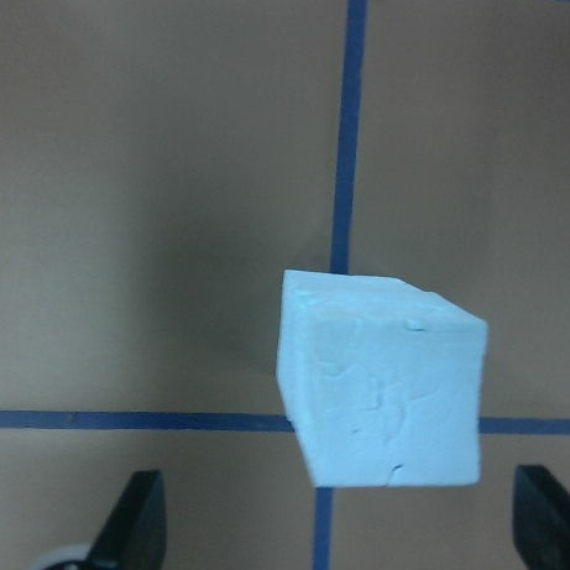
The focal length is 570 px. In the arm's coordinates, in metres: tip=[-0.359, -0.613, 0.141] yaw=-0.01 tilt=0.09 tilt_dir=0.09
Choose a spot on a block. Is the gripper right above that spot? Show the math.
Block: pixel (378, 369)
Going straight down, the gripper lands at: (318, 434)
Gap right in the picture: about 0.021 m
Gap up in the picture: about 0.022 m
Picture right, in the arm's axes = (cos(yaw), sin(yaw)) = (cos(-0.01), sin(-0.01)) = (1.000, -0.010)
Picture up, in the arm's axes = (-sin(yaw), cos(yaw)) = (0.010, 1.000)
Move = gap right * picture right + gap up * picture up = 0.021 * (1.000, -0.010) + 0.022 * (0.010, 1.000) = (0.021, 0.022) m
Target = tip + move = (-0.359, -0.613) + (0.021, 0.022) = (-0.338, -0.591) m
Distance to move = sqrt(0.021^2 + 0.022^2) = 0.030 m
Lined up (within 0.02 m)? 0.030 >= 0.02, so no
